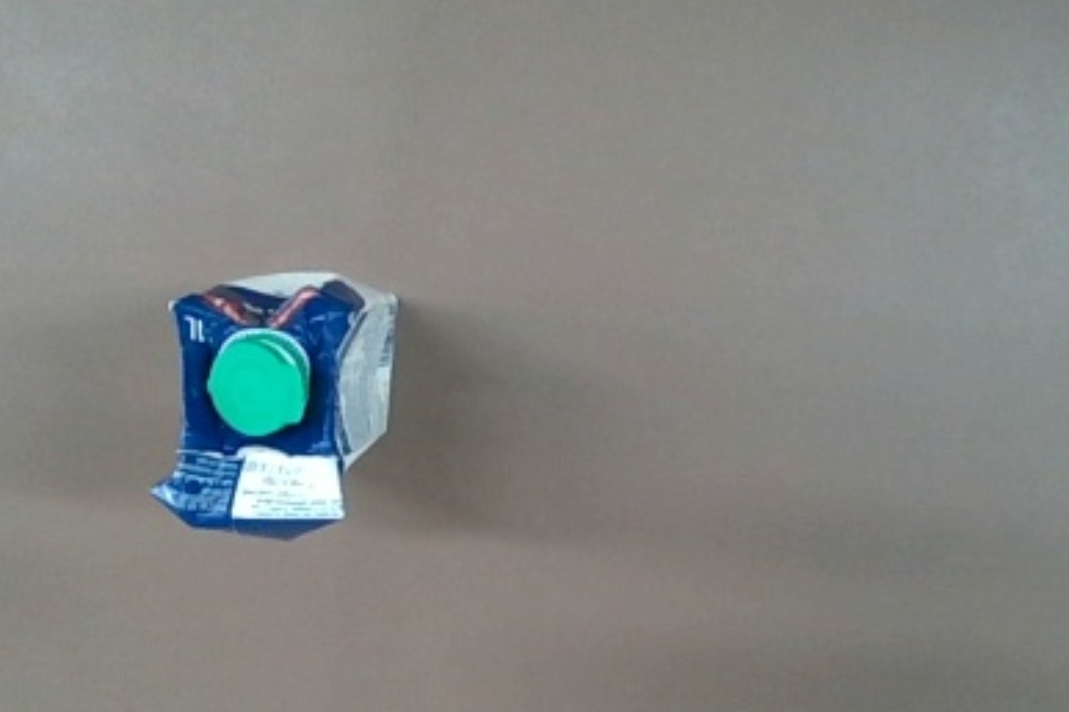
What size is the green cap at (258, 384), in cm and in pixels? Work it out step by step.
True span ~ 3.3 cm
Endpoints: (258, 329), (258, 434)
Span in the image = 434 - 329 = 105 px
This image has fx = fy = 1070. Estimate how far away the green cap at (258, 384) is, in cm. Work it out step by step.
Depth = focal length * true span / span in the image = 1070 * 3.3 / 105 = 33.6 cm
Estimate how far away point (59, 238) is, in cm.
52.4
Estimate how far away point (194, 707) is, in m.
0.569
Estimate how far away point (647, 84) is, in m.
0.509
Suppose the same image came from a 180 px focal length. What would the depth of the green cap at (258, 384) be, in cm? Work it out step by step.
Depth = focal length * true span / span in the image = 180 * 3.3 / 105 = 5.7 cm
